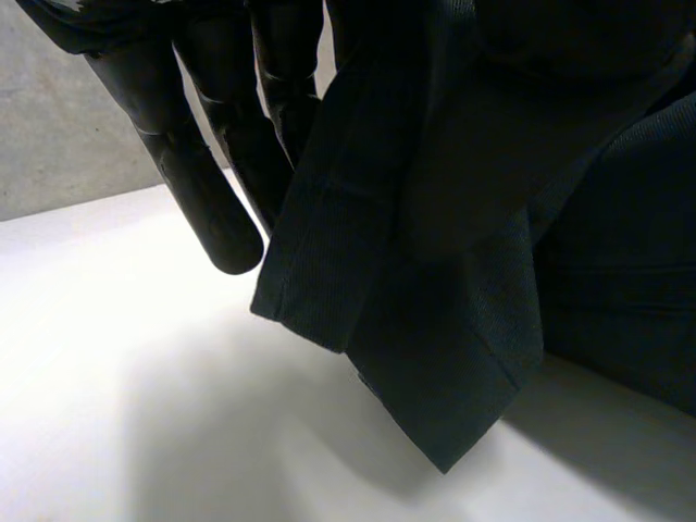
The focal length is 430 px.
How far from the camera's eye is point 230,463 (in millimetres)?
167

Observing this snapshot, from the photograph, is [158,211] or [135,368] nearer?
[135,368]

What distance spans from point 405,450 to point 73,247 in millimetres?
373

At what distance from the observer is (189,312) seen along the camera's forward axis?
269 millimetres

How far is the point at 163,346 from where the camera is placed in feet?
0.780

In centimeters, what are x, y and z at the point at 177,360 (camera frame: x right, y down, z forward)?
(-9.1, 5.1, 22.6)

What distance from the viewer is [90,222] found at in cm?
46.9

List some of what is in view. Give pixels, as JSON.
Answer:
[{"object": "shorts", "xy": [435, 273]}]

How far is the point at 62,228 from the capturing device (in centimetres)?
46.0

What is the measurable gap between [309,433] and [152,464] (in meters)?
0.063

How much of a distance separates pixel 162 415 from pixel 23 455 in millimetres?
55

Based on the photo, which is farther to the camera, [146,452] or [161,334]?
[161,334]

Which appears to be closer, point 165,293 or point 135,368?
point 135,368

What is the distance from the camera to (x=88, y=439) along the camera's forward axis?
18.1 cm

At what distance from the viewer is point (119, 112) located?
21.78 inches

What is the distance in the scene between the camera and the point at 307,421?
7.28 inches

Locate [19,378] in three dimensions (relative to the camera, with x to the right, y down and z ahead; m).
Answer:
(-0.175, 0.061, 0.224)

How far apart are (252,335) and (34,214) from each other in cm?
46.7
